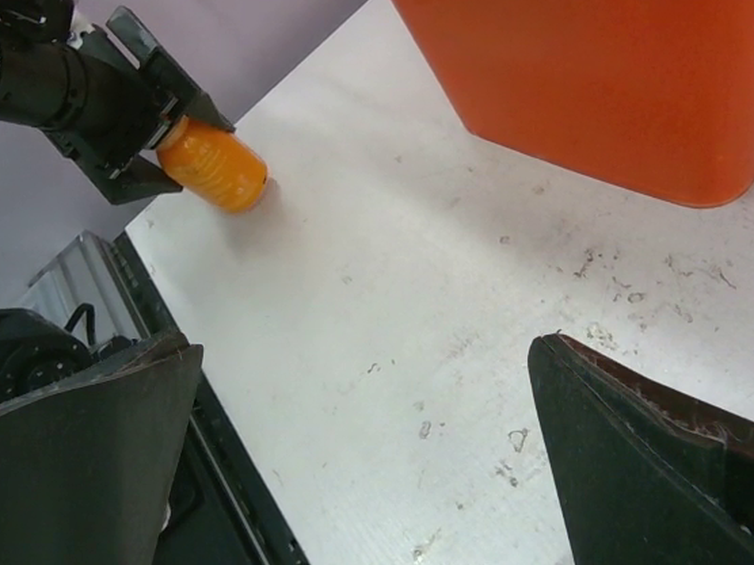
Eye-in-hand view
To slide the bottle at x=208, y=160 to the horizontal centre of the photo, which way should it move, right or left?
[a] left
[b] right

[b] right

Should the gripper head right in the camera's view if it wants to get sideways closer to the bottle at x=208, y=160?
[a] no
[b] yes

[a] no

